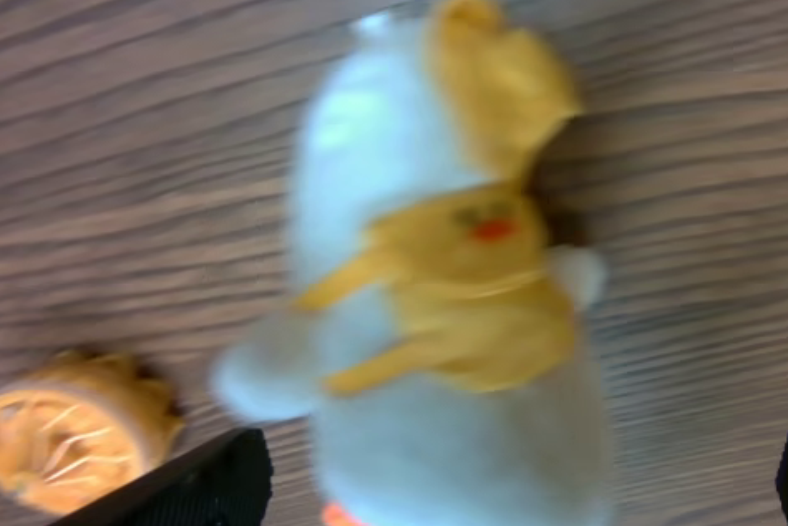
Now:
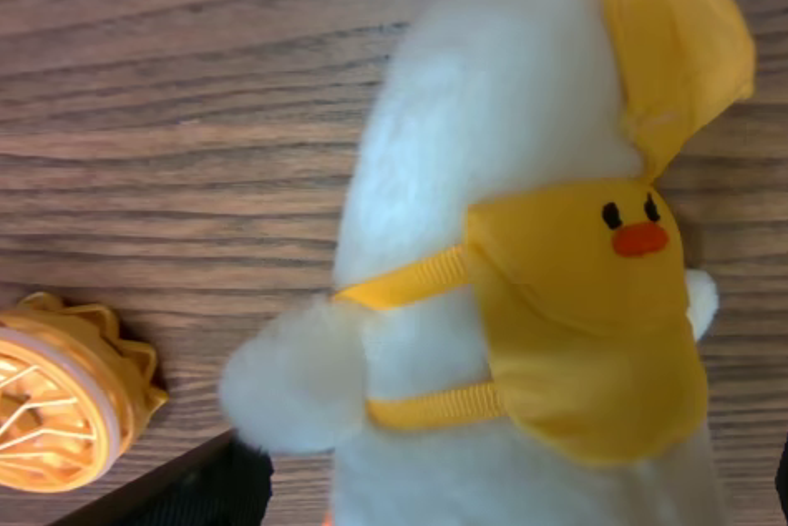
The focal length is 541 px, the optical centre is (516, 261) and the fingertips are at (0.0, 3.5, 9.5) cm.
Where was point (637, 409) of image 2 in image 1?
[511, 346]
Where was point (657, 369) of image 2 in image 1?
[523, 315]
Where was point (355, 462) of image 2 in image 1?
[321, 423]
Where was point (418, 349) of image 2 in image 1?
[350, 331]
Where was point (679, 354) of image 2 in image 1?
[538, 303]
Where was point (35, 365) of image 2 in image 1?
[72, 406]
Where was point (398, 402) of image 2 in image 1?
[343, 373]
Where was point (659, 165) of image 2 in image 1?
[506, 175]
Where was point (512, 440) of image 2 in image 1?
[426, 384]
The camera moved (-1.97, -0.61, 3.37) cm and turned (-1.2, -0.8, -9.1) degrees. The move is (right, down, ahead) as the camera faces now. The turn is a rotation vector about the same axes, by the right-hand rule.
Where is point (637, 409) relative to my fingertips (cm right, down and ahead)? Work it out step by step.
Match in image 1: (511, 346)
Lens distortion: small
Corrected for the turn = (511, 346) rotated by (1.2, 0.8, 9.1) degrees = (506, 333)
Parallax in x = 506 - 637 = -131 px
Pixels from centre = 506 - 516 = -10 px
Depth = (focal length * move right - pixels from centre * move ahead) / parallax = (541 * (-1.97) - (-10) * 3.37) / (-131) = (-1065.77 - (-33.7)) / (-131) = -1032.07 / (-131) = 7.9 cm
Right of the camera = (x - centre x) * depth / focal length = (637 - 516) * 7.9 / 541 = 1.8 cm
Down from the camera = (y - centre y) * depth / focal length = (409 - 261) * 7.9 / 541 = 2.2 cm
From the fingertips = (right, down, depth) - fingertips = (1.8, 2.2, 7.9) - (0.0, 3.5, 9.5) = (1.8, -1.3, -1.6) cm
If I closed now, would that point be between the fingertips? no
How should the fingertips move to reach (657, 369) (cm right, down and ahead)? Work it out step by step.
Match in image 1: (523, 315)
Lens distortion: small
Corrected for the turn = (523, 315) rotated by (1.2, 0.8, 9.1) degrees = (523, 305)
Parallax in x = 523 - 657 = -134 px
Pixels from centre = 523 - 516 = 7 px
Depth = (focal length * move right - pixels from centre * move ahead) / parallax = (541 * (-1.97) - 7 * 3.37) / (-134) = (-1065.77 - 23.59) / (-134) = -1089.36 / (-134) = 8.1 cm
Right of the camera = (x - centre x) * depth / focal length = (657 - 516) * 8.1 / 541 = 2.1 cm
Down from the camera = (y - centre y) * depth / focal length = (369 - 261) * 8.1 / 541 = 1.6 cm
From the fingertips = (right, down, depth) - fingertips = (2.1, 1.6, 8.1) - (0.0, 3.5, 9.5) = (2.1, -1.9, -1.4) cm
If I closed now, would that point be between the fingertips? no
